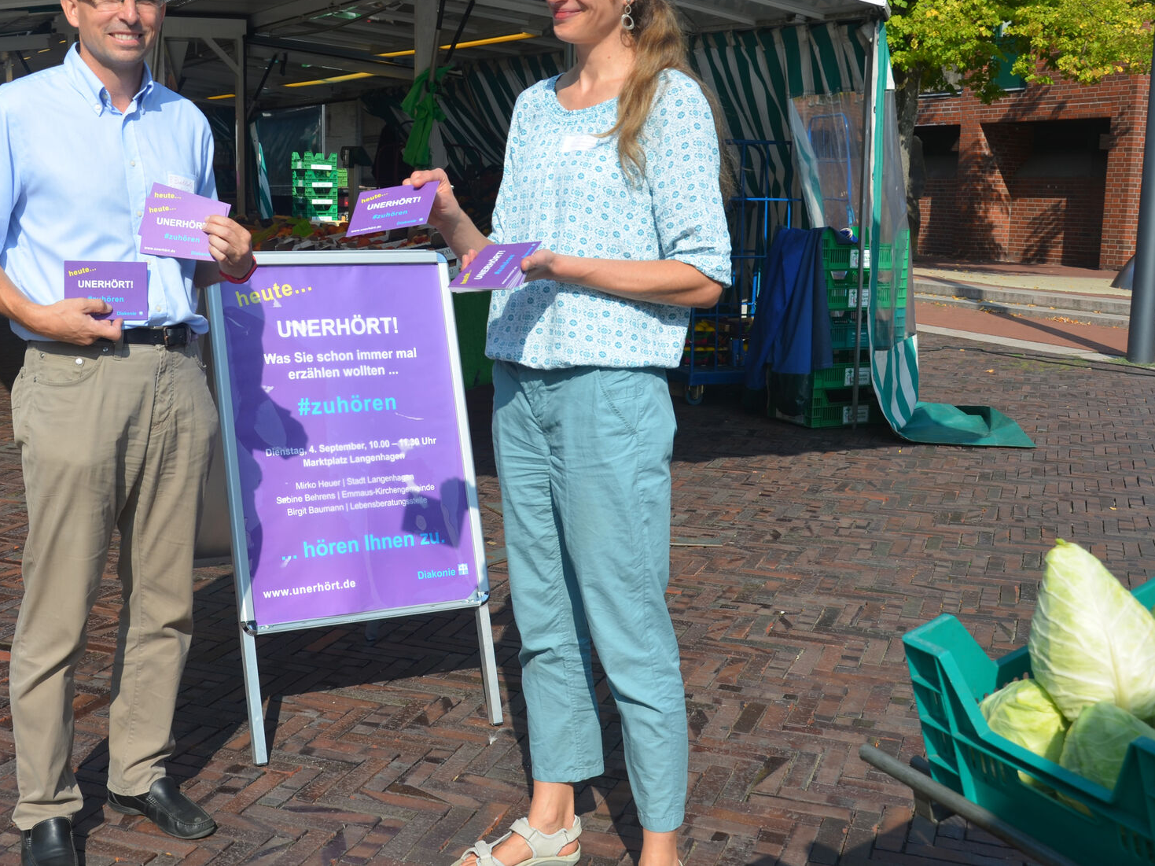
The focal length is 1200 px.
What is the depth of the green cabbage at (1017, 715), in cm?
171.1
